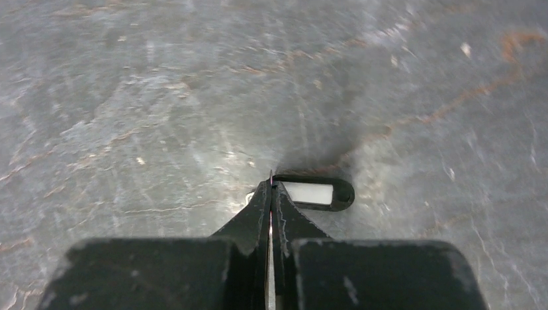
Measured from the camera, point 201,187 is 17.4 cm away.
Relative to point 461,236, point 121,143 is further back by 3.2 cm.
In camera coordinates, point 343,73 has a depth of 15.0 cm.
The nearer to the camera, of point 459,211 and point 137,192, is point 459,211.
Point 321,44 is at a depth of 15.0 cm.
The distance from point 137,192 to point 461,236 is 19.0 cm.
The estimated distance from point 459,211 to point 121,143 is 20.0 cm.
